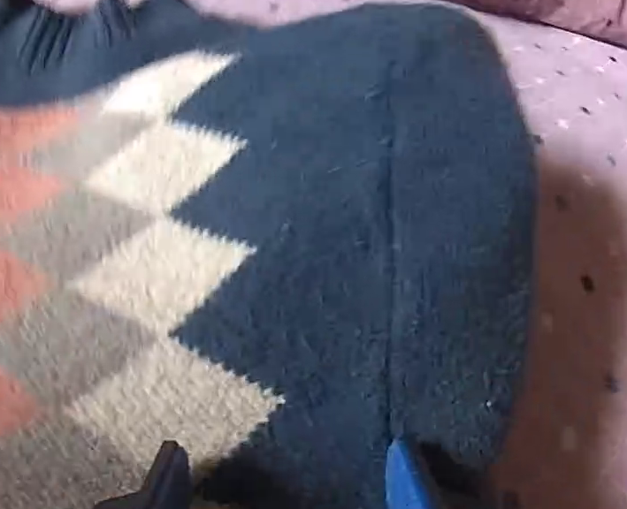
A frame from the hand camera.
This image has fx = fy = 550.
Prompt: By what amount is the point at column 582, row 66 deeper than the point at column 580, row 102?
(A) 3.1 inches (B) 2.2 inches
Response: B

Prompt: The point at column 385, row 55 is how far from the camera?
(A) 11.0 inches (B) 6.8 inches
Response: B

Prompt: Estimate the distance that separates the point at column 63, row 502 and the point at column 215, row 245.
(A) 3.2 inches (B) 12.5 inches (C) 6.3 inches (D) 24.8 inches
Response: A

